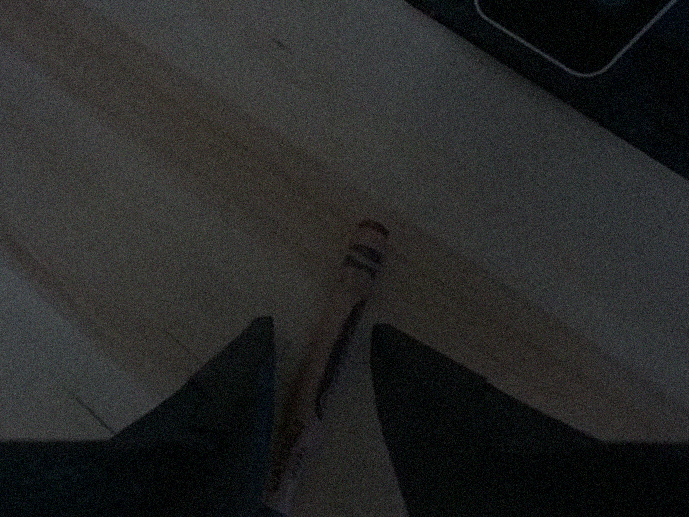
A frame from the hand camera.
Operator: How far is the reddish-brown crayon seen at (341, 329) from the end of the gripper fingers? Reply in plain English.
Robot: The gap between the jaw tips and the reddish-brown crayon seen at (341, 329) is about 1.8 centimetres.
